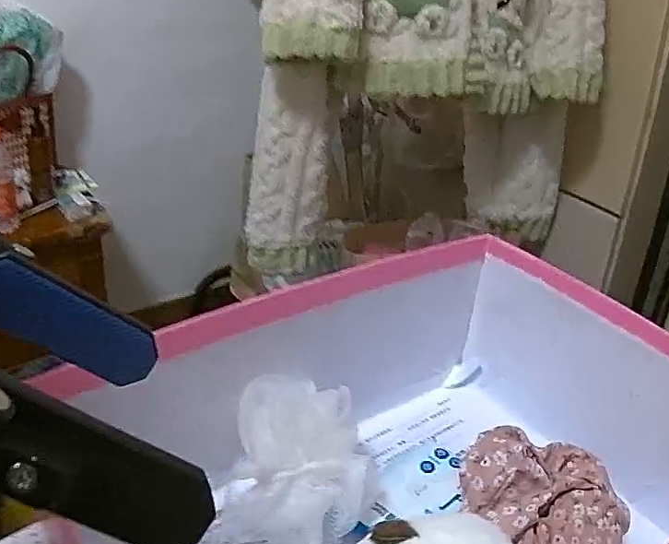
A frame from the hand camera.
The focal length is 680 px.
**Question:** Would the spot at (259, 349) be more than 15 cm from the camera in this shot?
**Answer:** yes

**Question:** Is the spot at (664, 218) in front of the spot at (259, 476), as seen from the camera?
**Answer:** no

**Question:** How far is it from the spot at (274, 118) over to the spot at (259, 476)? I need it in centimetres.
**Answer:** 75.2

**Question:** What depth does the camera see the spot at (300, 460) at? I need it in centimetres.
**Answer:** 31.3

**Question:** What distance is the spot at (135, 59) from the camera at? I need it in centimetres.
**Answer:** 138.4

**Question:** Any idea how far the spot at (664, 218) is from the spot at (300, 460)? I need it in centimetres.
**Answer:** 66.2

